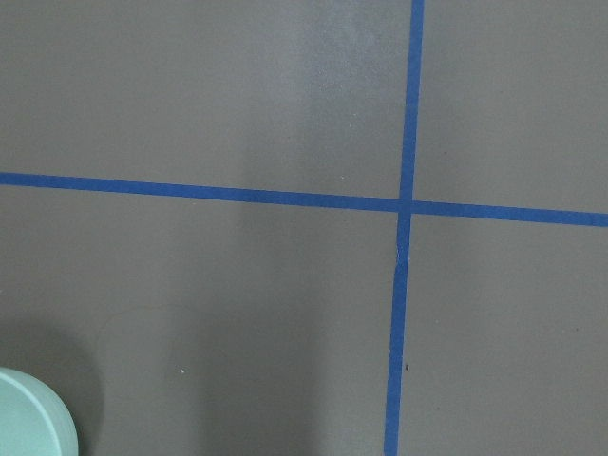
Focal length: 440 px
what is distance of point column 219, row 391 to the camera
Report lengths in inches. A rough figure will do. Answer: Approx. 13 inches
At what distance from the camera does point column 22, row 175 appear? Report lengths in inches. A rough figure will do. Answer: Approx. 14 inches
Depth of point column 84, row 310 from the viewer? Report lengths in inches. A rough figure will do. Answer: Approx. 14 inches
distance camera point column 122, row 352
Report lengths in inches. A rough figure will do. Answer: Approx. 13 inches
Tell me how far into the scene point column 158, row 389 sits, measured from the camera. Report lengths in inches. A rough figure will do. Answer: Approx. 13 inches
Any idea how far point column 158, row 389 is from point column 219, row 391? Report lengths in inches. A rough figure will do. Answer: Approx. 2 inches
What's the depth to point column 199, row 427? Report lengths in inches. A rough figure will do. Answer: Approx. 13 inches
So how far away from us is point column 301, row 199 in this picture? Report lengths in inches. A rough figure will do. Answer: Approx. 14 inches
